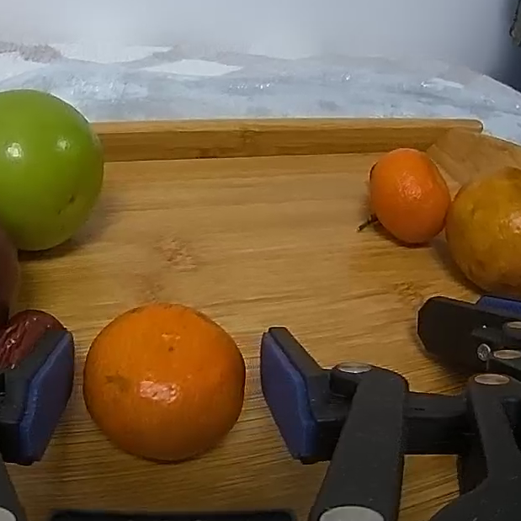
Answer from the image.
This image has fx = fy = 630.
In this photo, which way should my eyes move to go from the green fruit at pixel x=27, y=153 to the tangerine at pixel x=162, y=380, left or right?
right
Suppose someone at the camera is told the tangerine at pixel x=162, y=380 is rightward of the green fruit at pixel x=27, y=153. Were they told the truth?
yes
